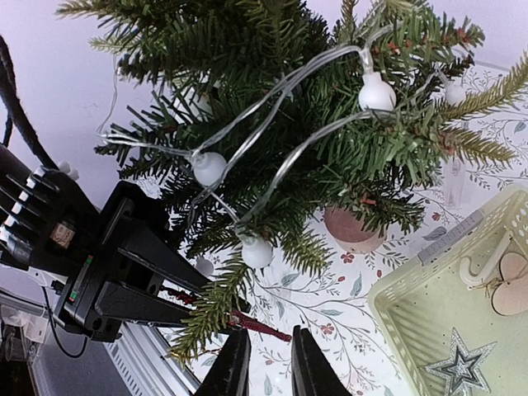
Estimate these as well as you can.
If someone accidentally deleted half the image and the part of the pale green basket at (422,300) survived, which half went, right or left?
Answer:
Left
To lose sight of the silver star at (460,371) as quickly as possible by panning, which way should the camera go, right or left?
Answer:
Left
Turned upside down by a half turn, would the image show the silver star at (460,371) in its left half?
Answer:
Yes
